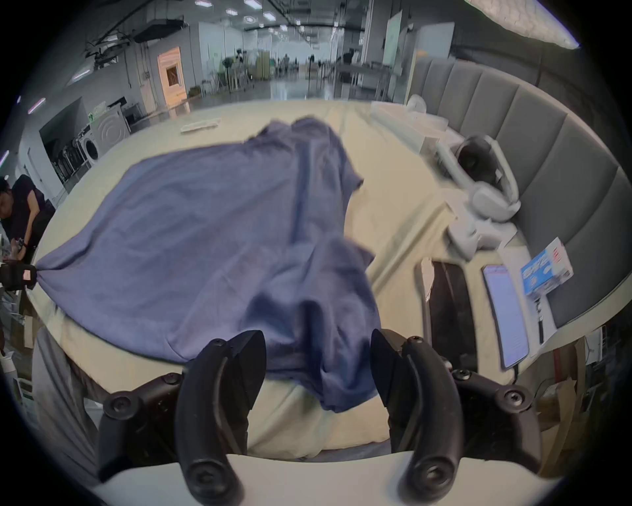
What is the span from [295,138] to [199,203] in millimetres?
243

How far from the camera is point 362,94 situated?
3.148 m

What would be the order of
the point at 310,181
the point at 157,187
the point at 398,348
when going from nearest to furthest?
the point at 398,348 → the point at 310,181 → the point at 157,187

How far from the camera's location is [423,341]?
0.253 feet

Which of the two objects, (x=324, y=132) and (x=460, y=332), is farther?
(x=324, y=132)

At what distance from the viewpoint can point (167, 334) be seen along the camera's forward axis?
0.147m

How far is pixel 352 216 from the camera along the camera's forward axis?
0.839ft

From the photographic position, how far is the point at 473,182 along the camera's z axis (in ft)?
0.881

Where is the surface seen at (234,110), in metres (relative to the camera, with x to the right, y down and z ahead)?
(-0.346, -0.611, 0.601)

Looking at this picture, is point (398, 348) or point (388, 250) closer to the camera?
point (398, 348)

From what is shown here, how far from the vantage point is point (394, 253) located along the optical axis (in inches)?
8.73

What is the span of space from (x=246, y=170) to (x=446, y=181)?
429 millimetres

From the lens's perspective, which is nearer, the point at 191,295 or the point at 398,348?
the point at 398,348

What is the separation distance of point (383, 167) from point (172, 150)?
0.582m

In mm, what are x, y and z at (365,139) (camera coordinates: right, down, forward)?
(127, -291, 413)

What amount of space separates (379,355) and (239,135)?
0.549m

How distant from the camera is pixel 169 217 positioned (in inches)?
9.59

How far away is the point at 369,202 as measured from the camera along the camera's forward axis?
27.4cm

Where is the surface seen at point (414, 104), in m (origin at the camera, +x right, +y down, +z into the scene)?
(0.293, -0.440, 0.389)

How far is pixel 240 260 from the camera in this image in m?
0.210

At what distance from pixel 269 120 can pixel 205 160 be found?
278 millimetres

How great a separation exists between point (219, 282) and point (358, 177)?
25.4 cm

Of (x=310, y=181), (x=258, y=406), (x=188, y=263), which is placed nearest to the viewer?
(x=258, y=406)
